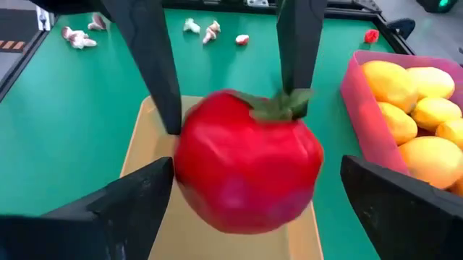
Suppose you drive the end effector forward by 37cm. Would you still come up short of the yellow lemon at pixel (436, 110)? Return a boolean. False
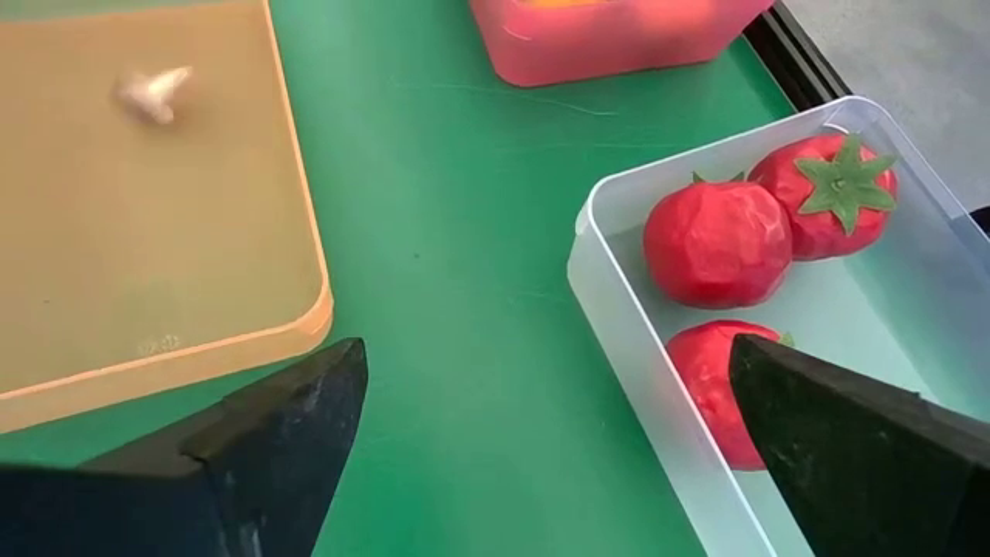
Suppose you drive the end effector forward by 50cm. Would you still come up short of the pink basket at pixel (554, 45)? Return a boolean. False
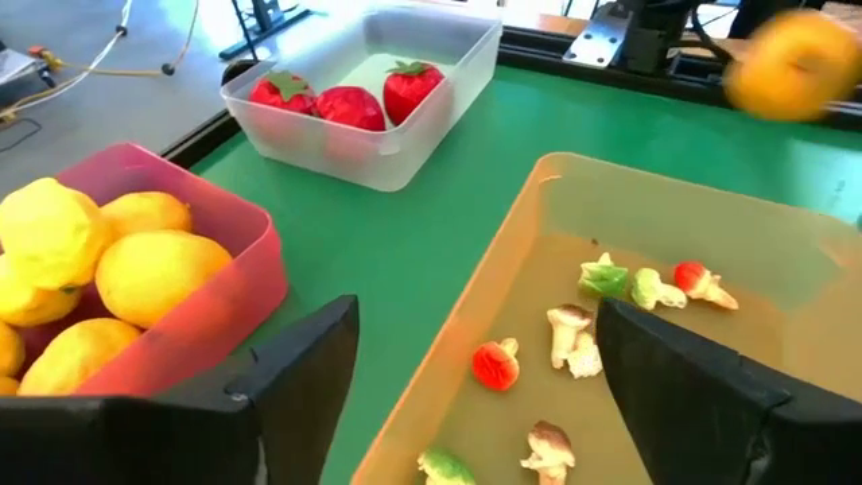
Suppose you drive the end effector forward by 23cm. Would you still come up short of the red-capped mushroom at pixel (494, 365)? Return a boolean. False
